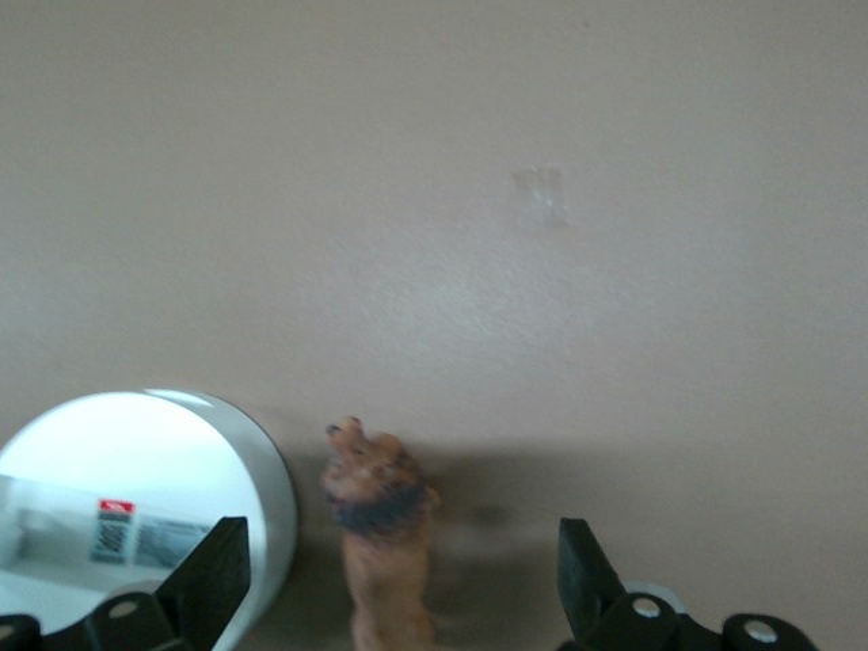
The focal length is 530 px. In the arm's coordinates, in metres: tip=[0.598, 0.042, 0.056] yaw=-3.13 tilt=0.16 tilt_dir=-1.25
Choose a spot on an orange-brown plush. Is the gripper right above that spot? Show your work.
Orange-brown plush: at (381, 501)
Spot straight below the gripper: (407, 524)
Offset right in the image: about -0.008 m
Offset up in the image: about 0.010 m
Image right, in the arm's axes = (cos(yaw), sin(yaw)) = (cos(-3.13), sin(-3.13)) = (-1.000, -0.012)
Image up, in the arm's axes = (-sin(yaw), cos(yaw)) = (0.012, -1.000)
Move = offset right * image right + offset up * image up = -0.008 * (-1.000, -0.012) + 0.010 * (0.012, -1.000) = (0.008, -0.010) m
Target = tip + move = (0.598, 0.042) + (0.008, -0.010) = (0.606, 0.032) m
Distance to move = sqrt(0.008^2 + (-0.010)^2) = 0.013 m
Lined up (within 0.02 m)? 0.013 < 0.02, so yes
